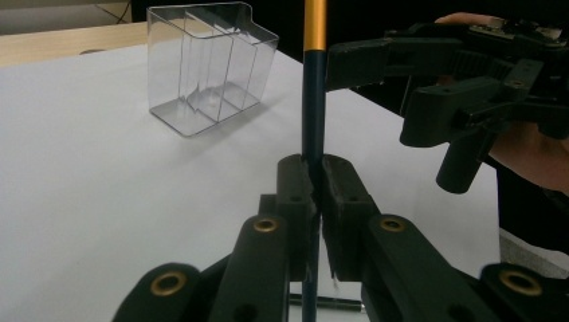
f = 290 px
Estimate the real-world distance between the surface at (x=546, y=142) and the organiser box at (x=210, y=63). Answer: ~0.252 meters.
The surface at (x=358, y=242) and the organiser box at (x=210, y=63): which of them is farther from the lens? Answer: The organiser box at (x=210, y=63).
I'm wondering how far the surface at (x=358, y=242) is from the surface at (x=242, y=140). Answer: ~0.253 meters.
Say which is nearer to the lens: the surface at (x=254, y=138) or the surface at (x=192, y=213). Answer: The surface at (x=192, y=213).
